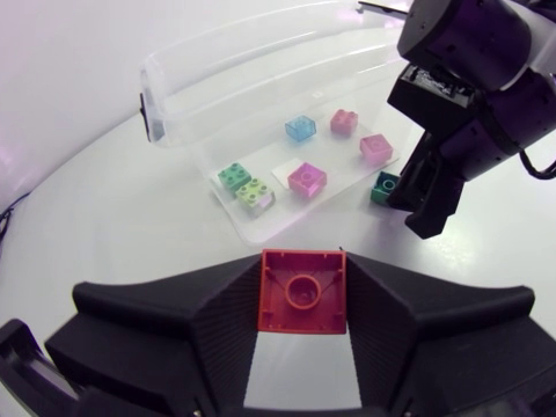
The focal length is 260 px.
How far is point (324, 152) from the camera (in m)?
0.22
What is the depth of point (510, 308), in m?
0.04
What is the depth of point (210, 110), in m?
0.12
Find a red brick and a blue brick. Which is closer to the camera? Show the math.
Red brick: at (304, 289), depth ≈ 10.0 cm
Blue brick: at (299, 127), depth ≈ 17.6 cm
Depths: 10.0 < 17.6
Closer: red brick
